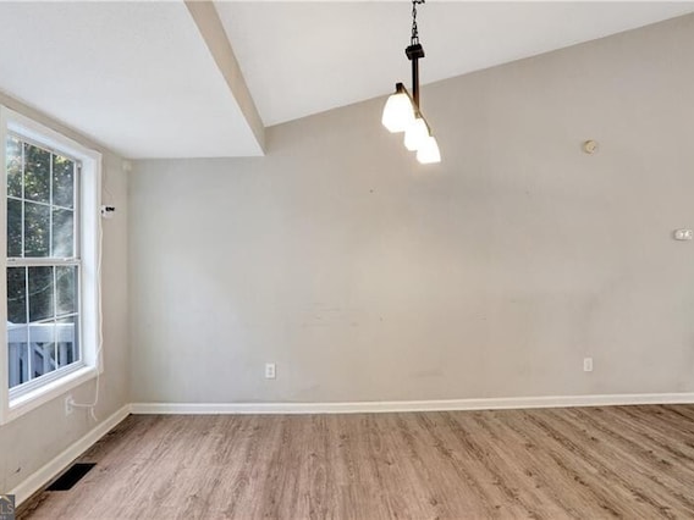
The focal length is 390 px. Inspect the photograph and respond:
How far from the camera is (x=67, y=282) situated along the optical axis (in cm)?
281

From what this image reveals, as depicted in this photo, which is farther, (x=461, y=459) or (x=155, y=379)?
(x=155, y=379)

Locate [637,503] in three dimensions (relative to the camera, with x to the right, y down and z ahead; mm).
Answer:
(1606, 1354, 2262)

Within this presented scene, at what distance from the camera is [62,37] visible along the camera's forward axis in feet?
5.06

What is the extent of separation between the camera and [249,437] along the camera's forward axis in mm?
3014

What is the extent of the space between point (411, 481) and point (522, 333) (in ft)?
6.24

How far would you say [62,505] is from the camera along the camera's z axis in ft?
6.96

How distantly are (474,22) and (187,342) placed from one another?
11.2 ft

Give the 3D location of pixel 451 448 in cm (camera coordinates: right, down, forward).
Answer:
(75, 136, 288)

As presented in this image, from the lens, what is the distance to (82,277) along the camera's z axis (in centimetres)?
293

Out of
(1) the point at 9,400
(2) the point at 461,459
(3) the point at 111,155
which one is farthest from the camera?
(3) the point at 111,155

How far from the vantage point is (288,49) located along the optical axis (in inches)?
94.0

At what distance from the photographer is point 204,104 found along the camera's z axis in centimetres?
229

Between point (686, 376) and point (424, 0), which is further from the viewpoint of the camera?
point (686, 376)

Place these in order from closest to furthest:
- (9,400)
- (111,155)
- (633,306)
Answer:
(9,400) < (111,155) < (633,306)

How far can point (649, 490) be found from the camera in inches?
94.2

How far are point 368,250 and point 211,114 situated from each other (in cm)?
176

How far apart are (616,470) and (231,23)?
3.50m

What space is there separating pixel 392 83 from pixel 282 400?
2.94m

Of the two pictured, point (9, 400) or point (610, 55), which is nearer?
point (9, 400)

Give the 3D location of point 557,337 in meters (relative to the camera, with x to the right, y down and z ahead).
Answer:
(1.95, 0.72, 3.76)

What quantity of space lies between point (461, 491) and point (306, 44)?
284cm

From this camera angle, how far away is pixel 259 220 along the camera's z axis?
3528 millimetres
